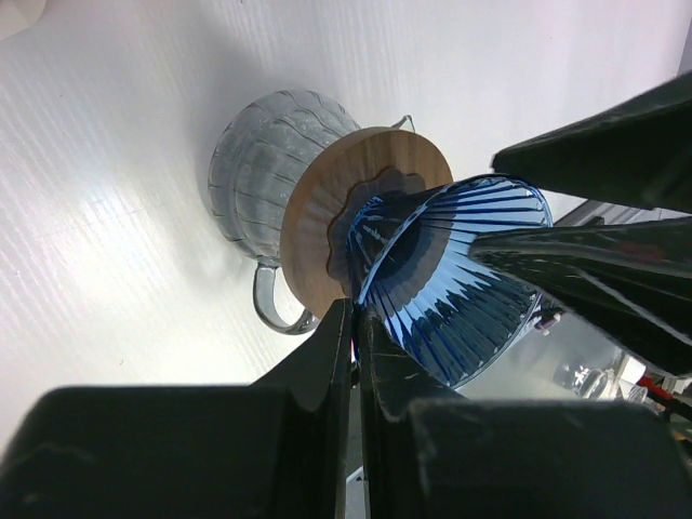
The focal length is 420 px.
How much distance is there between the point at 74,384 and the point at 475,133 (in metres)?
0.352

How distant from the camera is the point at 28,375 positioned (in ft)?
0.761

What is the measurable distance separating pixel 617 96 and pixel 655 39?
0.081 meters

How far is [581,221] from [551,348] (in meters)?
0.232

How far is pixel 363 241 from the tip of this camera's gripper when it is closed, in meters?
0.028

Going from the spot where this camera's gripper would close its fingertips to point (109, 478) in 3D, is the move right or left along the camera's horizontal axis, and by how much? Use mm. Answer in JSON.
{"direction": "left", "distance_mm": 18}

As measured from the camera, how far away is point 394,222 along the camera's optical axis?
0.143 meters

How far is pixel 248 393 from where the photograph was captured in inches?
1.35

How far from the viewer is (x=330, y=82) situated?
27.0cm

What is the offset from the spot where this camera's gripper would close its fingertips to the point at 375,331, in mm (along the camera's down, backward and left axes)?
(0, 37, -5)

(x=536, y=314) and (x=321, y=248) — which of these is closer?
(x=321, y=248)

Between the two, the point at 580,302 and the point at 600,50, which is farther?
the point at 600,50

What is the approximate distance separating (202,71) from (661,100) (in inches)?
8.10

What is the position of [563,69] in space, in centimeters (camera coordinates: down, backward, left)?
(-18.7, -41.0, -20.8)

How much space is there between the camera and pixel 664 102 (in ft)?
0.406

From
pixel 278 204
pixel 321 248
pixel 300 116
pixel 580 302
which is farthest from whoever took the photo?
pixel 300 116

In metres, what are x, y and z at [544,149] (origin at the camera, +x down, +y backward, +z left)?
(-0.040, -0.150, -0.069)

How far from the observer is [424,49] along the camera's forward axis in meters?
0.303

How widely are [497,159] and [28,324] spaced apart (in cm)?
24.7

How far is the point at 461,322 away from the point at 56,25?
22.1 cm

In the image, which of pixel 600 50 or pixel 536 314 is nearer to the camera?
pixel 600 50

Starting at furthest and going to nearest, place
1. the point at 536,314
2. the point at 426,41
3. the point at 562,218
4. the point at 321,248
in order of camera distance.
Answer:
the point at 536,314 > the point at 562,218 > the point at 426,41 > the point at 321,248

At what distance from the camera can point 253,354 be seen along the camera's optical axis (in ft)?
1.052

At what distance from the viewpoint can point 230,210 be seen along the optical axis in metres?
0.232

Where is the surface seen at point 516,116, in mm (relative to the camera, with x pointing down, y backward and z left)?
(-135, -394, -155)

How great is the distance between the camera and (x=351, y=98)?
284 mm

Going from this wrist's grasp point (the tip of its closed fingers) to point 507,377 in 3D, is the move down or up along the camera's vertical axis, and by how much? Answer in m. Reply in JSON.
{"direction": "down", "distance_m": 0.152}
